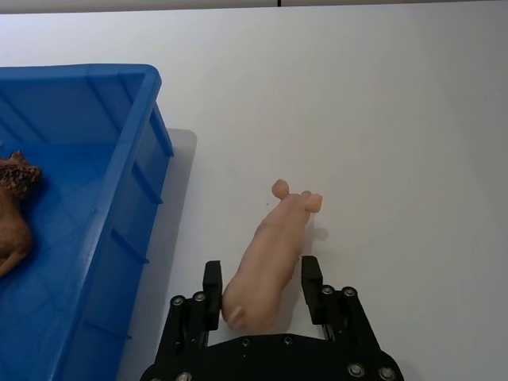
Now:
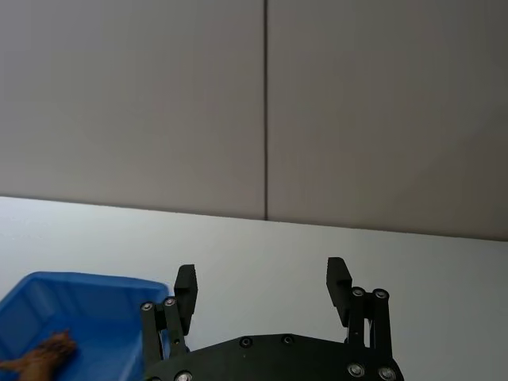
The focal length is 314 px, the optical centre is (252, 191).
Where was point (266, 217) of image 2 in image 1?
[279, 4]
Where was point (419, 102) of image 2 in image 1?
out of view
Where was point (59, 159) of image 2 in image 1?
out of view
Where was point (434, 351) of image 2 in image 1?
out of view
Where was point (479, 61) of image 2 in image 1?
out of view
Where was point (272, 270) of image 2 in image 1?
[298, 63]
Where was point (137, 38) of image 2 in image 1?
out of view
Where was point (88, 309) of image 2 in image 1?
[47, 129]
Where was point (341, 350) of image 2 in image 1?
on the gripper
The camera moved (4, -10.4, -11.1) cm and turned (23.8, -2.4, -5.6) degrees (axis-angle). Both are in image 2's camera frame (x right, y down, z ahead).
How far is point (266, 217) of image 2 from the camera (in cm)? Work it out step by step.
Same point in image 1: (279, 4)
Lens distortion: small
Without the rotation = (279, 4) rotated by (-23.8, 2.4, 5.6) degrees = (298, 155)
Shift in y = 155 - 217 = -62 px
Pixels from centre = 155 - 191 = -36 px
Depth = (focal length * move down - pixels from centre * move ahead) / shift = (314 * (-10.4) - (-36) * (-11.1)) / (-62) = (-3265.6 - 399.6) / (-62) = -3665.2 / (-62) = 59.1 cm
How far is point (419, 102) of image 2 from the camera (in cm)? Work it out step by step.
Same point in image 1: out of view, so can't triangulate
Estimated depth ≈ 42.7 cm
